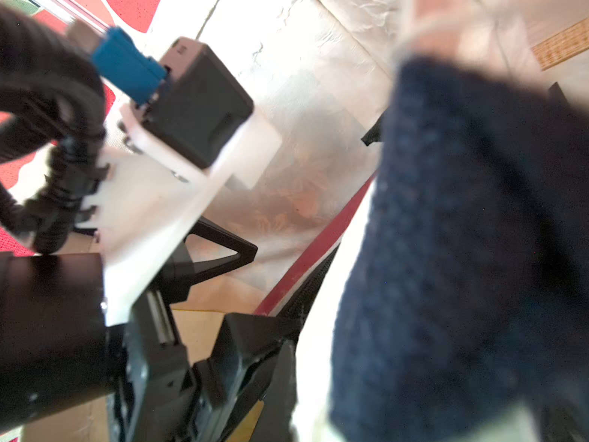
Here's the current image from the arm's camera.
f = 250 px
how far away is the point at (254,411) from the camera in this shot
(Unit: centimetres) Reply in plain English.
The point at (254,411) has a depth from the camera of 12.4 centimetres.
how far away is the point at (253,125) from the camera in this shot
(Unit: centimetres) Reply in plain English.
The point at (253,125) has a depth from the camera of 9.8 centimetres.
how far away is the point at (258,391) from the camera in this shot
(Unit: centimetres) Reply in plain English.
The point at (258,391) has a depth from the camera of 10.2 centimetres.
